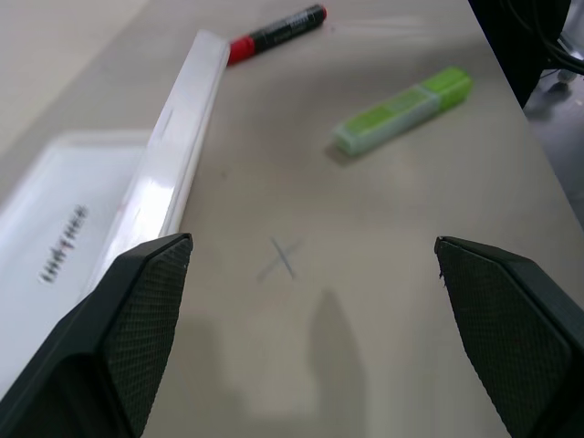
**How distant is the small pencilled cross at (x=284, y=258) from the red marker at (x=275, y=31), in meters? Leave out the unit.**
0.246

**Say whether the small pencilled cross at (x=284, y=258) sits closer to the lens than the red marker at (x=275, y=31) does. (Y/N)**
Y

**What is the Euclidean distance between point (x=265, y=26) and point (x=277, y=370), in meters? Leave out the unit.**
0.308

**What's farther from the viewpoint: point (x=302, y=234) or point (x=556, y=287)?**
point (x=302, y=234)

